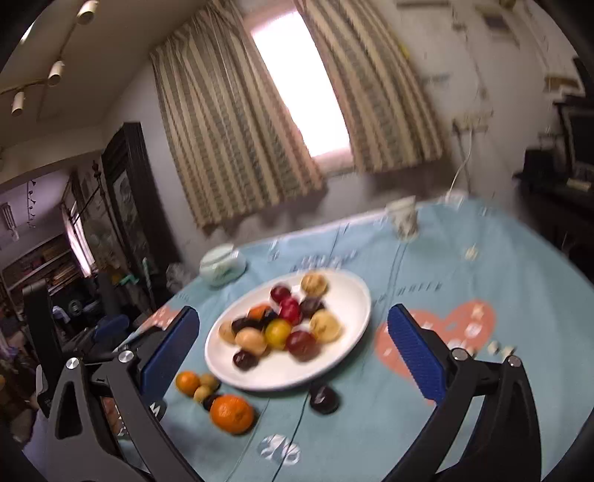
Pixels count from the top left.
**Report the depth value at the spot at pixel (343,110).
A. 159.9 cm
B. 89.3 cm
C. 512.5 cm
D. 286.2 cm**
B

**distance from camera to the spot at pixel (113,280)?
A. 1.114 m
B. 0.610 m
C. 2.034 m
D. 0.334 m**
C

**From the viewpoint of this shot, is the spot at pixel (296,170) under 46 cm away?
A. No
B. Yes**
A

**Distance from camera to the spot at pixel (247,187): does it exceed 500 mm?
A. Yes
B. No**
A

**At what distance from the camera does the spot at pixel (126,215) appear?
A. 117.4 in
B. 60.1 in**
B

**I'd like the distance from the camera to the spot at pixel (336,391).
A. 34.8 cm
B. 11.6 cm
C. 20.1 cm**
C

